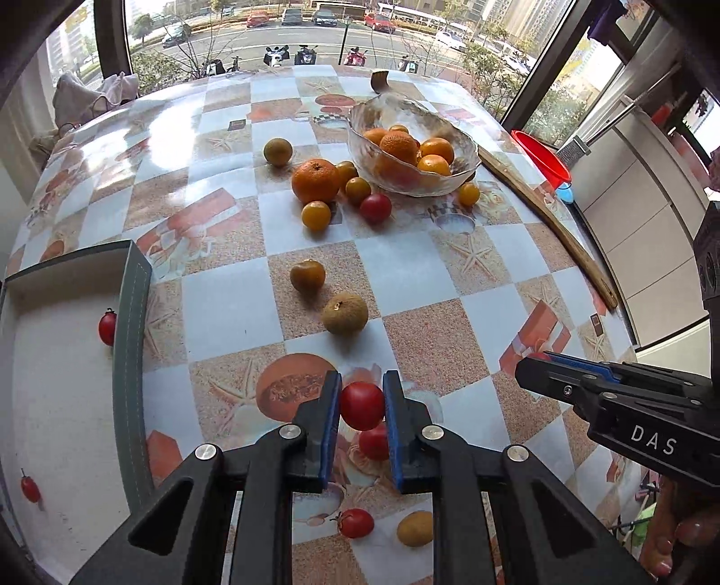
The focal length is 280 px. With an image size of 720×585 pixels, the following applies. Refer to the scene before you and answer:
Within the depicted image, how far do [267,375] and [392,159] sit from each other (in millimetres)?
172

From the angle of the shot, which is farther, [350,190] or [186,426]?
[350,190]

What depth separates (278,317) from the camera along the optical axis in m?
0.173

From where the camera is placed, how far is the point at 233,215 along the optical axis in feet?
0.642

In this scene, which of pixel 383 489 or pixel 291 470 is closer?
pixel 291 470

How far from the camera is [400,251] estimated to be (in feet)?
0.694

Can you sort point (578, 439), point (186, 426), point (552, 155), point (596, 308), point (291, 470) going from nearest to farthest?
point (291, 470) → point (186, 426) → point (578, 439) → point (596, 308) → point (552, 155)

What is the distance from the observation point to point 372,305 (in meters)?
0.189

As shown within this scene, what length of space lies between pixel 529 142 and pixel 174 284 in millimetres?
1443

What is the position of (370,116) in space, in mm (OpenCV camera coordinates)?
(8, -196, 236)

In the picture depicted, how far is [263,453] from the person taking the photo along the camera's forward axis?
67 mm

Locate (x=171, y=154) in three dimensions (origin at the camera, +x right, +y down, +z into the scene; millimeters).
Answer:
(-206, -165, 211)

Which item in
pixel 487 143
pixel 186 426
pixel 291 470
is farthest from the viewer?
pixel 487 143

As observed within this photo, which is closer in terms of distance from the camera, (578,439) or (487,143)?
(578,439)

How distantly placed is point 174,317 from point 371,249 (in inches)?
6.01

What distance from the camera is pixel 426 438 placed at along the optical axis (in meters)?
0.075

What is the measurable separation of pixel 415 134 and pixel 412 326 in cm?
21.7

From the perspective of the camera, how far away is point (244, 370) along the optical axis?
15.6 centimetres

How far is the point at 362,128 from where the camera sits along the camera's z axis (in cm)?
23.6

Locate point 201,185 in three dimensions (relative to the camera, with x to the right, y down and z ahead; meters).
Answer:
(-0.145, -0.110, 0.202)

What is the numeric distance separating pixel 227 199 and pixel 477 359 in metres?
0.236

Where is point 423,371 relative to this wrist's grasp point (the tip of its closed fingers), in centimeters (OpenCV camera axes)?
(4.0, 0.7, 4.8)

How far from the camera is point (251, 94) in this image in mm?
272

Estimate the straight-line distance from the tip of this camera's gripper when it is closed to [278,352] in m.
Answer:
0.063

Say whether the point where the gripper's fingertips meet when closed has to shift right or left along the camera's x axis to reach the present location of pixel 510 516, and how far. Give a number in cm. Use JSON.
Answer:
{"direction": "right", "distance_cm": 3.8}

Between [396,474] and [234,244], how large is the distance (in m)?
0.183

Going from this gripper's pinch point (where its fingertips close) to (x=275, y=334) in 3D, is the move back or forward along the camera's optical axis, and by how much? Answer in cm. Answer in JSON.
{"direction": "forward", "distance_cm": 3.8}
